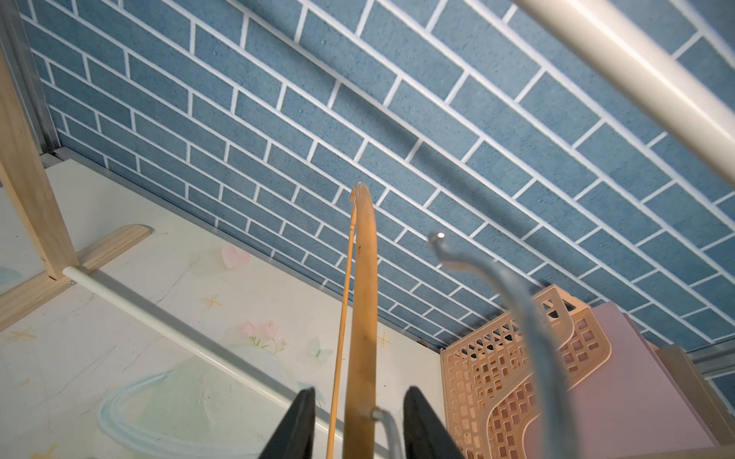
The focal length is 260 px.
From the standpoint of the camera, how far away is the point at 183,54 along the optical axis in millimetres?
326

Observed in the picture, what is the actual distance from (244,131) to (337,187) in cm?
15.4

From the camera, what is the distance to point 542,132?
30.2cm

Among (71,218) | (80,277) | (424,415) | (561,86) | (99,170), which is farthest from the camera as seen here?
(99,170)

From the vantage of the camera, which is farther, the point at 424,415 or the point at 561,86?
the point at 561,86

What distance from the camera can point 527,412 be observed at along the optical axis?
421 millimetres

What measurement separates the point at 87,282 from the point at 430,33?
0.517 m

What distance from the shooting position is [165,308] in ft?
1.247

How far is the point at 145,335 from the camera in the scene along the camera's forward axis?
352 millimetres

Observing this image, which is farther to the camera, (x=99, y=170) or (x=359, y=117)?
(x=99, y=170)

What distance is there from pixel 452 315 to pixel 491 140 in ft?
1.125

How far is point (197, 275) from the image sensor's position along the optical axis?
0.432 m

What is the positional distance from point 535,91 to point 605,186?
0.156m

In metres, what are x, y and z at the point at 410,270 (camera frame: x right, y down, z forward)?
(0.097, 0.043, 0.484)

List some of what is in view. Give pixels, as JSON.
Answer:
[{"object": "hanger", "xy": [363, 278]}]

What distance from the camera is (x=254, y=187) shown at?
0.431 metres

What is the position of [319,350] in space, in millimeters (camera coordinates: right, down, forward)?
(-70, 175, 461)

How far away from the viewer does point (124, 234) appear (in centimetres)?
40.9
